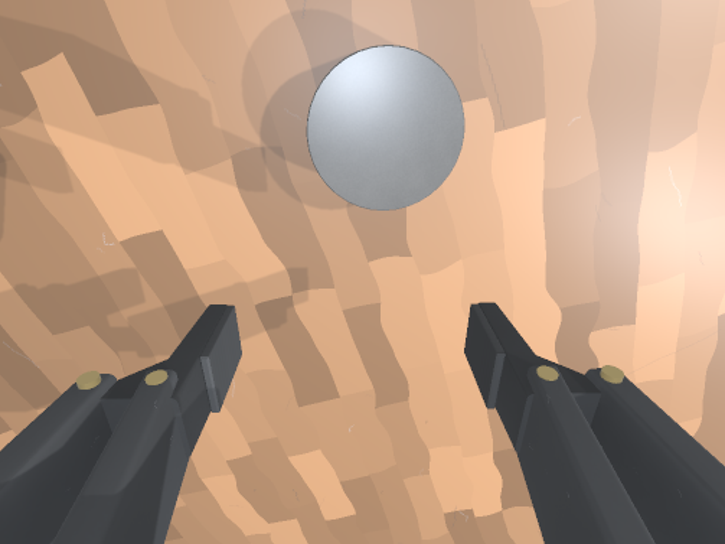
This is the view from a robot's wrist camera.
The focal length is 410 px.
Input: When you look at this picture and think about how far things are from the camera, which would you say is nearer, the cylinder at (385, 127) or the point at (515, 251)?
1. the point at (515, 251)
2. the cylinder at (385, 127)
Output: 2
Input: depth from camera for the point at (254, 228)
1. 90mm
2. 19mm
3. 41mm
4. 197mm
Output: 4
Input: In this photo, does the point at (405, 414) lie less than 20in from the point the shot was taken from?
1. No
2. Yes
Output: 2
